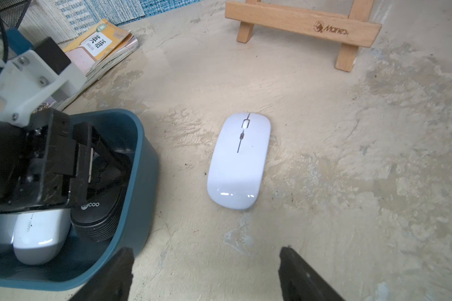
> is the gripper right of the flat white mouse at (239, 161)
No.
